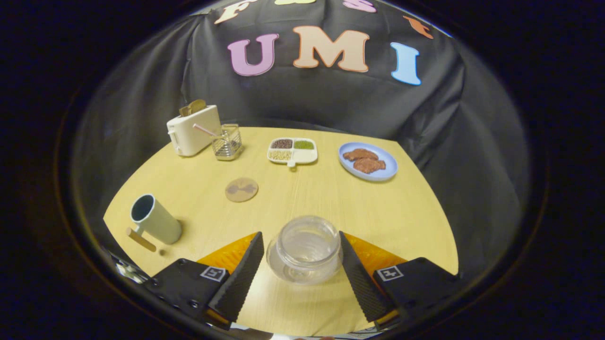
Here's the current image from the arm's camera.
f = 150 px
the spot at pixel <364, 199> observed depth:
0.346m
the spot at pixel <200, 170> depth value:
0.404m
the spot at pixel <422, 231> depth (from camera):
0.270m
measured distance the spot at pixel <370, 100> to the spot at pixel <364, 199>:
0.547m
